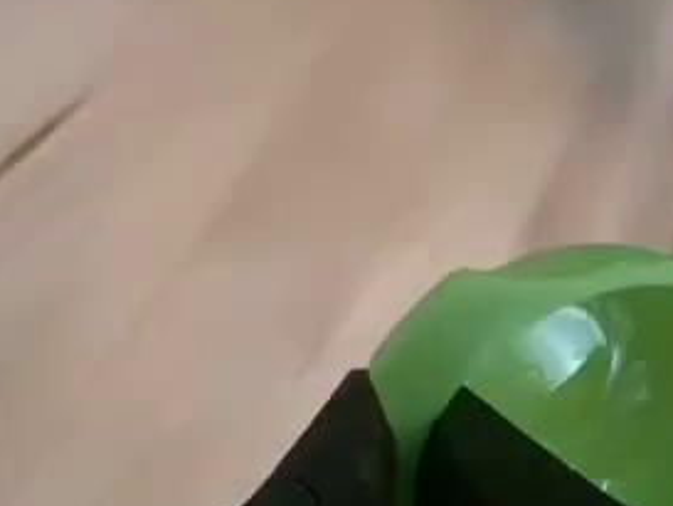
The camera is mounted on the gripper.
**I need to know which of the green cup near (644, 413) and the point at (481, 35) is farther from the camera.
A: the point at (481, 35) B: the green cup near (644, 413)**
A

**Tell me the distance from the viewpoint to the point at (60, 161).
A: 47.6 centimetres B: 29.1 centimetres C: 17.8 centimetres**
C

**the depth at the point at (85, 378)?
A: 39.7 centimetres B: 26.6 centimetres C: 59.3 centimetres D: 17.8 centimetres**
D

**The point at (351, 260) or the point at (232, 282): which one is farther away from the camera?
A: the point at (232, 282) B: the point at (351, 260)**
B

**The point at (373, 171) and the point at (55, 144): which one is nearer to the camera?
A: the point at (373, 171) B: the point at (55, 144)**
B

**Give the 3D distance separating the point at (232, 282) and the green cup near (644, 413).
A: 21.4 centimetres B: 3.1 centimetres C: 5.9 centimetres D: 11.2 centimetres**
D

